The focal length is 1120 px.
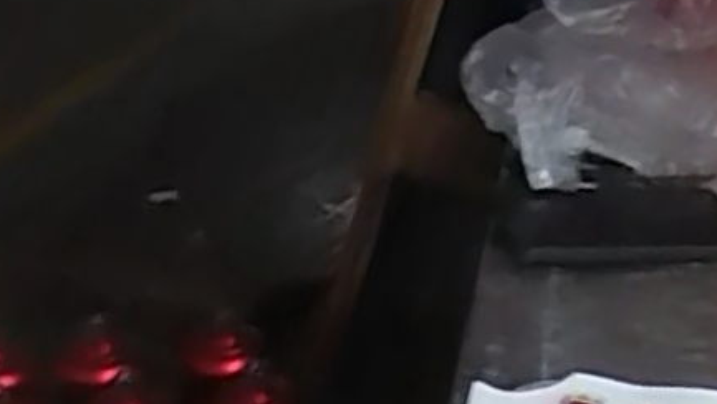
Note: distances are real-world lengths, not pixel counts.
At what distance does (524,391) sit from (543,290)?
0.190 meters

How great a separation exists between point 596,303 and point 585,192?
8.6 cm

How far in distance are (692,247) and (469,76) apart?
201 mm

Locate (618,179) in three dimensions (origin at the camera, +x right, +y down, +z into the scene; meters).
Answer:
(0.185, -0.016, 0.782)

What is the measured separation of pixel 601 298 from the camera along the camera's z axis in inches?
26.33

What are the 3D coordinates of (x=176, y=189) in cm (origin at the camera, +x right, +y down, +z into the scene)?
(-40.6, -2.8, 256.3)

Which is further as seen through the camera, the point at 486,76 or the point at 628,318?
the point at 486,76

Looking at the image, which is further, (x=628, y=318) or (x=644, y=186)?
(x=644, y=186)

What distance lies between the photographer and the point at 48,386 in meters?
1.009

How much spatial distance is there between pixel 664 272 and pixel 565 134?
154mm

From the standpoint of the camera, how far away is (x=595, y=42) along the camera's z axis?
796mm

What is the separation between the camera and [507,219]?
71.9 cm

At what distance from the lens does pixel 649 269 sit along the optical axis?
0.671 m

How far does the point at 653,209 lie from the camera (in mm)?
738

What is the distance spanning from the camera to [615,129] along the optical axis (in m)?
0.820

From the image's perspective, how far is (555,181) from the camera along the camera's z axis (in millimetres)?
722

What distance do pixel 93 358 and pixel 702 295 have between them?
0.570 meters

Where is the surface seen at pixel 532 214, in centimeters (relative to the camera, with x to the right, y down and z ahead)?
(11.2, 0.8, 71.6)

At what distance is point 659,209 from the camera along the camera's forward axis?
73.6 centimetres
